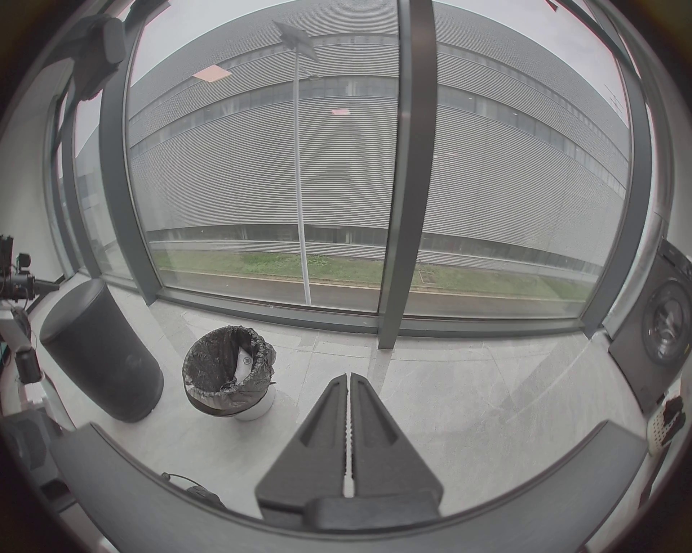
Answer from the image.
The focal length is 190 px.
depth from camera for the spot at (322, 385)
The range from the camera to the spot at (322, 385) is 23.3in.
